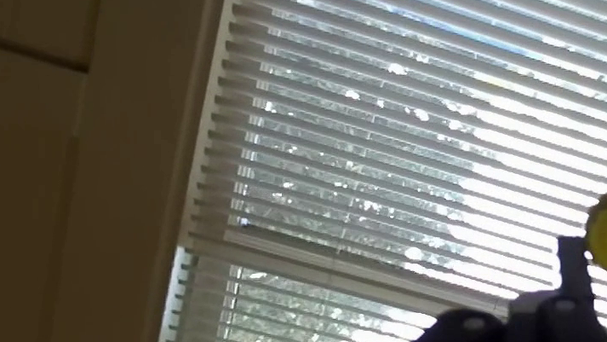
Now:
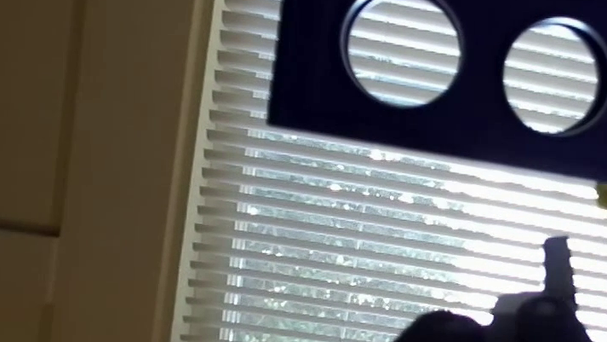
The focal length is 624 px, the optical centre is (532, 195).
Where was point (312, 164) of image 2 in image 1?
[336, 33]
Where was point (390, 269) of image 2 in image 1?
[401, 147]
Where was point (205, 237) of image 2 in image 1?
[227, 92]
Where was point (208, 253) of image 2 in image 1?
[228, 108]
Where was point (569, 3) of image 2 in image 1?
moved
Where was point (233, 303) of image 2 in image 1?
[249, 159]
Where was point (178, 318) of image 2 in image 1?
[196, 166]
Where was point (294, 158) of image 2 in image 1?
[319, 25]
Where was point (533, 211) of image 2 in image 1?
[545, 107]
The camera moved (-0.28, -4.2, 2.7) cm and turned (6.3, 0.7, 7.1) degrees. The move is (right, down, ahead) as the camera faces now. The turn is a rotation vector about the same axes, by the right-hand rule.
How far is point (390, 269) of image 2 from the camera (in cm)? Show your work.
In image 1: (401, 147)
Lens distortion: small
With the camera's turn undone = (401, 147) rotated by (-6.3, -0.7, -7.1) degrees = (392, 233)
Shift in y = 233 - 269 = -36 px
Pixels from centre = 233 - 195 = 38 px
Depth = (focal length * move down - pixels from centre * move ahead) / shift = (624 * (-4.2) - 38 * 2.7) / (-36) = (-2620.8 - 102.6) / (-36) = -2723.4 / (-36) = 75.7 cm
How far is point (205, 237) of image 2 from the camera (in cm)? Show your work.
In image 1: (227, 92)
Lens distortion: small
With the camera's turn undone = (227, 92) rotated by (-6.3, -0.7, -7.1) degrees = (214, 200)
Shift in y = 200 - 237 = -37 px
Pixels from centre = 200 - 195 = 5 px
Depth = (focal length * move down - pixels from centre * move ahead) / shift = (624 * (-4.2) - 5 * 2.7) / (-37) = (-2620.8 - 13.5) / (-37) = -2634.3 / (-37) = 71.2 cm
